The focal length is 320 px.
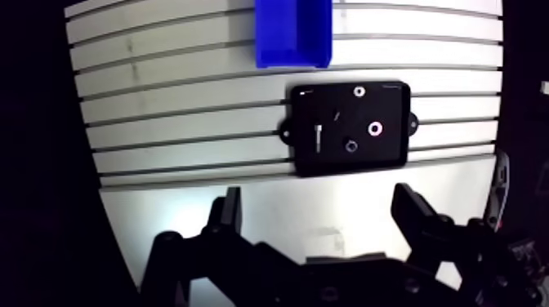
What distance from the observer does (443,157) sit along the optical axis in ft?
1.73

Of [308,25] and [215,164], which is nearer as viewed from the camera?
[308,25]

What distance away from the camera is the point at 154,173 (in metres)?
0.55

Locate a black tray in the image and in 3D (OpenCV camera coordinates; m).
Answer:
(393, 150), at (0.229, -0.011, 0.518)

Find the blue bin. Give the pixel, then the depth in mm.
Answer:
[292,33], 453 mm

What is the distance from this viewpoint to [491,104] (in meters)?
0.48

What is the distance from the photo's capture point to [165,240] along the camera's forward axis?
0.376ft

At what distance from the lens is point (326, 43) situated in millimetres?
399

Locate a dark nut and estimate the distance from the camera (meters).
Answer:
(350, 145), 0.511 meters

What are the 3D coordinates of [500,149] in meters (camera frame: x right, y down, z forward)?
(0.498, -0.015, 0.518)

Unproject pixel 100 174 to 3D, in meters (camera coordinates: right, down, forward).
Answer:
(-0.311, 0.034, 0.546)

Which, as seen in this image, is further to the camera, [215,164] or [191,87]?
[215,164]

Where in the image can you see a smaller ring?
(359, 91)

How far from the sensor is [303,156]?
521 millimetres

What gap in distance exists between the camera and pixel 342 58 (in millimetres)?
465

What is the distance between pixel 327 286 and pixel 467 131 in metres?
0.57

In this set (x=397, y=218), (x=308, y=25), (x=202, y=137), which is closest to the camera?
(x=397, y=218)

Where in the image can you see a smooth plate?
[245,213]

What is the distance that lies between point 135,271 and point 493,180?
80.6 cm

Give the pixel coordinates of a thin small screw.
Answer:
[336,117]

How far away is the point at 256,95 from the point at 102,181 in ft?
1.11

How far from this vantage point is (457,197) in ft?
1.79

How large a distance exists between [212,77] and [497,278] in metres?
0.47
